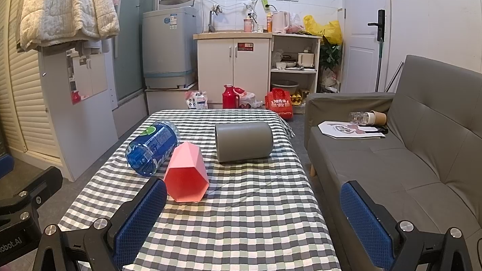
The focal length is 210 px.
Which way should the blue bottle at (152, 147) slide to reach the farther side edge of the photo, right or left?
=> right
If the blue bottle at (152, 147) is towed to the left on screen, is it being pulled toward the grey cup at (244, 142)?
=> no
